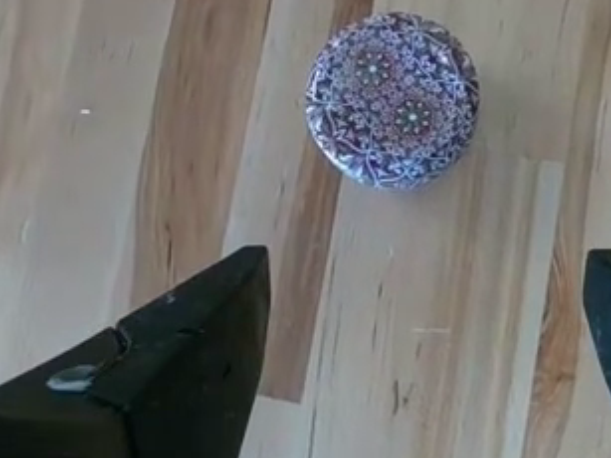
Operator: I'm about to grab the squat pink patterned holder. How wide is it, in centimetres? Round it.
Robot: approx. 6 cm
